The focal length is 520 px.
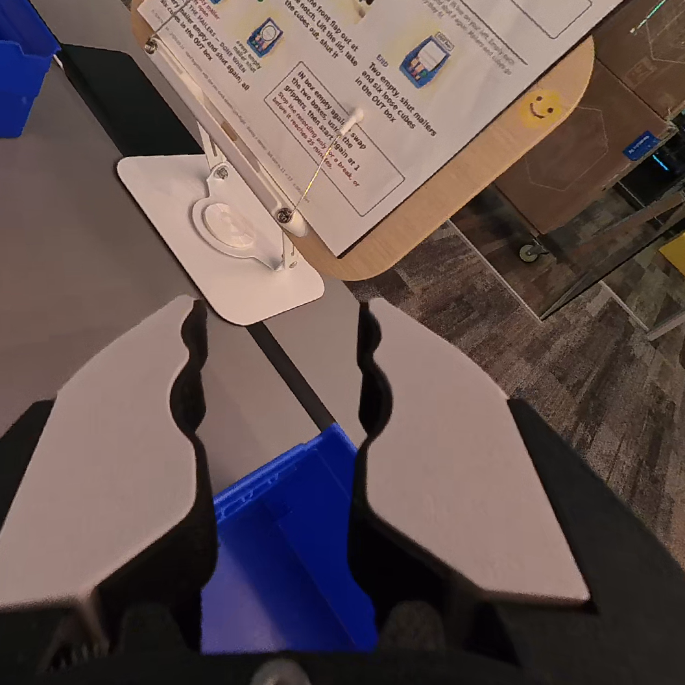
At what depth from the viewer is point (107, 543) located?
66 millimetres

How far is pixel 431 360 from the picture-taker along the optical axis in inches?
4.15

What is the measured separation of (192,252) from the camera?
50.6 cm

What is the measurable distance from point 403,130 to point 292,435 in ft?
0.86

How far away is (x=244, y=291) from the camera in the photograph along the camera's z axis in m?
0.52

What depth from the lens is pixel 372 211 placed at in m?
0.38

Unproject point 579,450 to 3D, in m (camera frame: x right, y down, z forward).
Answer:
(0.941, 0.433, 2.261)

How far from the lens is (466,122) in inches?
14.26

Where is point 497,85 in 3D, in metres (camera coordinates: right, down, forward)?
(0.099, -0.170, 0.354)

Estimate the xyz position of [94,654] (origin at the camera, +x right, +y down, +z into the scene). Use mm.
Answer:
(-32, 39, 64)

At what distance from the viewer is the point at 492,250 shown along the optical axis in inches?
118.17

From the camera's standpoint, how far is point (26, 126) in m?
0.47

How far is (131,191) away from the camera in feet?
1.64
